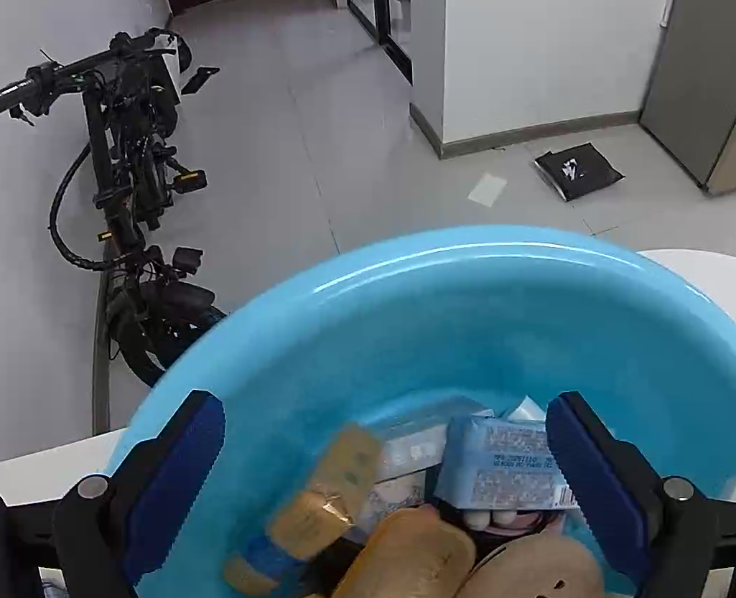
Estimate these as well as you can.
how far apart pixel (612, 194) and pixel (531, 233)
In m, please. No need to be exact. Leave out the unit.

1.5

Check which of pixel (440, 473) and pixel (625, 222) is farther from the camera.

pixel (625, 222)

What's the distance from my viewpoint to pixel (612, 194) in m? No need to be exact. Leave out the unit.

1.4

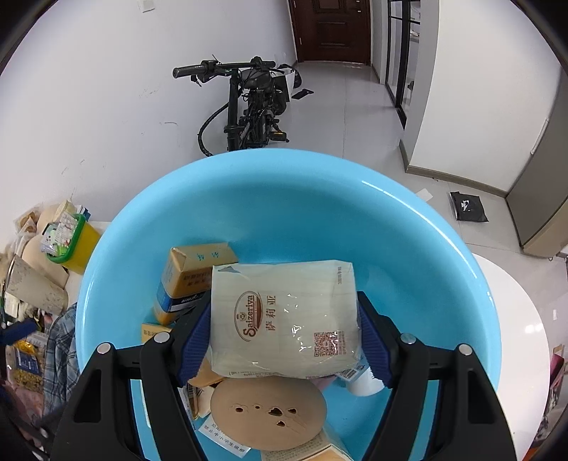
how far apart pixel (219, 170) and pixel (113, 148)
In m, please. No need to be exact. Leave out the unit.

0.8

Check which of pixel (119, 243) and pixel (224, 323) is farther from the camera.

pixel (119, 243)

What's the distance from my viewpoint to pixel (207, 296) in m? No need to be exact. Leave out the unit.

0.1

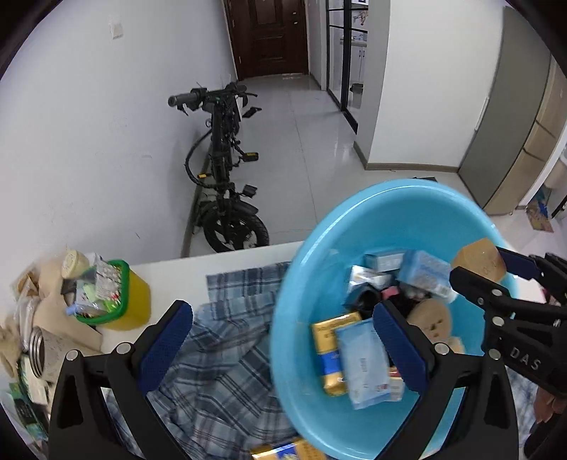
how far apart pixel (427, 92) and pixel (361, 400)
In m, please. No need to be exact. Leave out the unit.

1.6

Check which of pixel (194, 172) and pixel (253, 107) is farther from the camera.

pixel (253, 107)

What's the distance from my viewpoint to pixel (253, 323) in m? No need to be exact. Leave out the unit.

0.3

